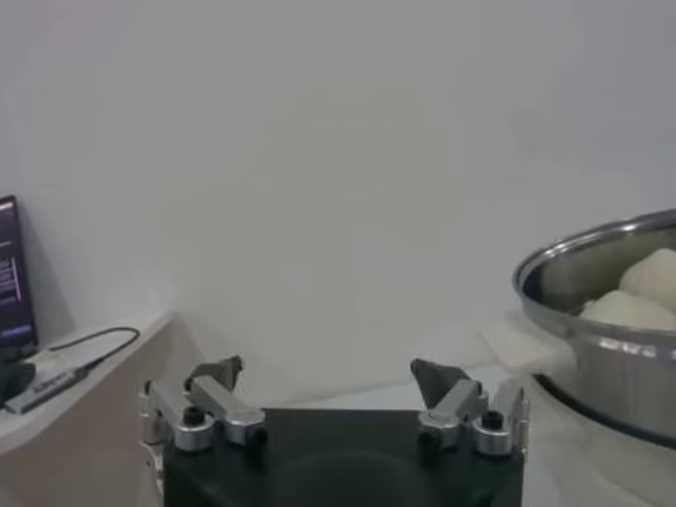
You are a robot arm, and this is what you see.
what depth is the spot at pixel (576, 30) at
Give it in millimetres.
598 millimetres

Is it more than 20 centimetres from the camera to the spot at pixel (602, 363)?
yes

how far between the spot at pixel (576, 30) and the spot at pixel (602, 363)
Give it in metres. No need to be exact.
0.49 metres

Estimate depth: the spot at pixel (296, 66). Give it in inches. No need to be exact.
26 inches

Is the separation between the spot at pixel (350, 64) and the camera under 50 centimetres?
no

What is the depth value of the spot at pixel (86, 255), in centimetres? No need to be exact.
73 centimetres

